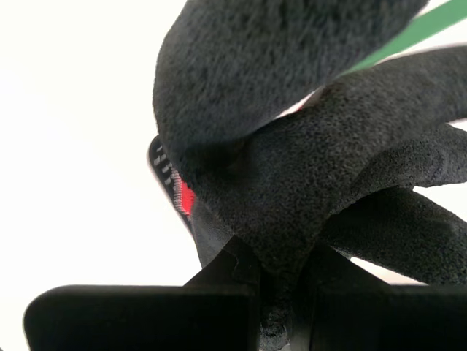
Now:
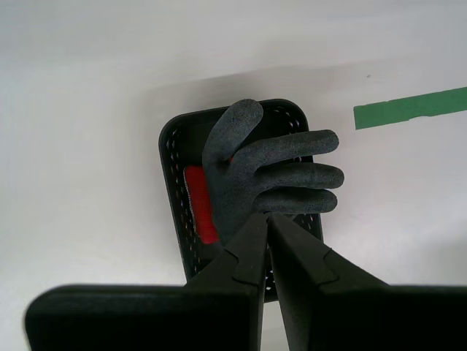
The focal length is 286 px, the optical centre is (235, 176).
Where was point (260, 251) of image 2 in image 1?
on the gripper
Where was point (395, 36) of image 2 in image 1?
out of view
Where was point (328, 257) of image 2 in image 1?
on the gripper
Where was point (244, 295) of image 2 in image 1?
on the gripper
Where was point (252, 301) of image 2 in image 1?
on the gripper
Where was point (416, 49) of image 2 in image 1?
out of view
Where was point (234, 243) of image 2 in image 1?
on the gripper
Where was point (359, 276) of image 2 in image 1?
on the gripper
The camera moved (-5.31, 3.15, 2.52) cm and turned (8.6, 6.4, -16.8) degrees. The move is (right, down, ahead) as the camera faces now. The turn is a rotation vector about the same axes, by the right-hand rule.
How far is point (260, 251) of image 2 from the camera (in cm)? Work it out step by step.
In image 1: it moves with the camera, so can't triangulate
Depth ~ 7.0 cm
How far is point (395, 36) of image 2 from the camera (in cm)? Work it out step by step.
In image 1: out of view, so can't triangulate
Depth ~ 30.3 cm
